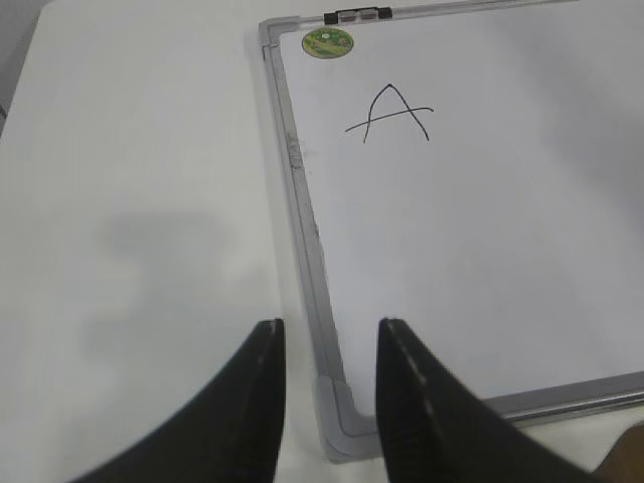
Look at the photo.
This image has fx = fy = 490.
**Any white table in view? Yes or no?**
yes

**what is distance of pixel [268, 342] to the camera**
10.2 centimeters

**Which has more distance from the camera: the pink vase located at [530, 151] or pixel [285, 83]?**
no pink vase visible

